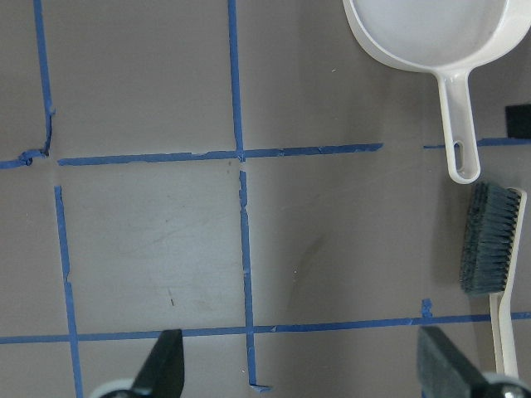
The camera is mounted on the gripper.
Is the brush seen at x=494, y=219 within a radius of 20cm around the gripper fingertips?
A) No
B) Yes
A)

